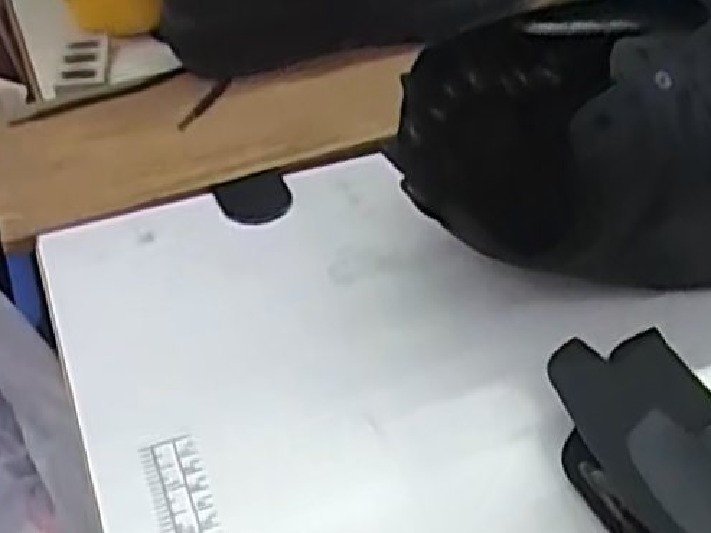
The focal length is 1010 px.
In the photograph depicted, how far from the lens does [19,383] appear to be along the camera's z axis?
61.9 cm

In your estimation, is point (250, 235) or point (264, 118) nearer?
point (250, 235)

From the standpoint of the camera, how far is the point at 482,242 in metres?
0.46

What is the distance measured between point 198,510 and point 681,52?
29.7cm

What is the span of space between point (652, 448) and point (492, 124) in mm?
157

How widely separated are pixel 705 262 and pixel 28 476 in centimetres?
41.7

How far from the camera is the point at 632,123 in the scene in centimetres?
43.8

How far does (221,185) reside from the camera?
57.6cm

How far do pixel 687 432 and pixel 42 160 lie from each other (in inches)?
15.96

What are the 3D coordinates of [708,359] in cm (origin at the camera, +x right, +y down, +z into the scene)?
(16.4, 4.3, 45.8)

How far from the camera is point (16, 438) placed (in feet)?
2.06

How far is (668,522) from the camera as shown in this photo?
0.38 metres

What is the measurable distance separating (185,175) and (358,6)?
0.660 ft

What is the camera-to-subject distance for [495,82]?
18.04 inches

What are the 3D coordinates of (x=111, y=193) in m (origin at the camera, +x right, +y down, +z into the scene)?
(-0.139, -0.042, 0.594)

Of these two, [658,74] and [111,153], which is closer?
[658,74]

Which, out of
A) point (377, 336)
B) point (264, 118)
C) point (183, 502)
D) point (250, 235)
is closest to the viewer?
point (183, 502)

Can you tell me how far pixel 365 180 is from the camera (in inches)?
22.51

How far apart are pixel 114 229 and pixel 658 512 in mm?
320

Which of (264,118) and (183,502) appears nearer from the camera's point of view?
(183,502)

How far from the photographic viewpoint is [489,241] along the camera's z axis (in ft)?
1.50

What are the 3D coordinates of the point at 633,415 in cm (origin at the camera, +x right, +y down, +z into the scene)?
(11.8, 6.3, 42.1)

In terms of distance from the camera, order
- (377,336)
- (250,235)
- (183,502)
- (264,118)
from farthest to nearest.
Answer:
(264,118)
(250,235)
(377,336)
(183,502)
